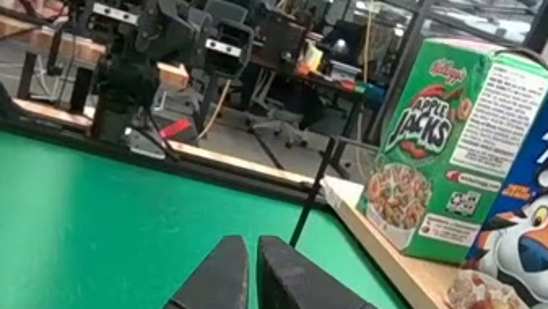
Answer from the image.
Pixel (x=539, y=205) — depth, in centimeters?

28.4 centimeters

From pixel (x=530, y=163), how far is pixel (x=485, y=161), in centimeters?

6.2 centimeters

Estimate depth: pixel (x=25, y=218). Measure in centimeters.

43.3 centimeters

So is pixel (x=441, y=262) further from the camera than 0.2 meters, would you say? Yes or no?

yes

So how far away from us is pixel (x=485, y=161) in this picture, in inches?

14.0 inches

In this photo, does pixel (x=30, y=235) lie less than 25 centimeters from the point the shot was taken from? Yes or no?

no

